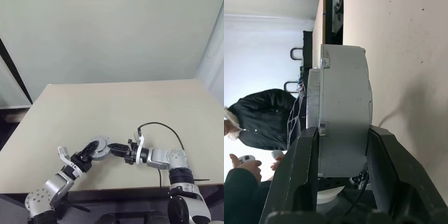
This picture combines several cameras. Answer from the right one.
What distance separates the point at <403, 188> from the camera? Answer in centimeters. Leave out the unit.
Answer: 6.4
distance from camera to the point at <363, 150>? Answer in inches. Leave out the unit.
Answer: 3.8
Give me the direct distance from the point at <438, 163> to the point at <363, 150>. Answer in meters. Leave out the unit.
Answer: 0.094
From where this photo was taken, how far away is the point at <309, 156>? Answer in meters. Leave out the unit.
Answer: 0.068
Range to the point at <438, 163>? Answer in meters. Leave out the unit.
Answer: 0.157
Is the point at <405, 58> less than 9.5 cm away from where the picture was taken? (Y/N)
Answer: N
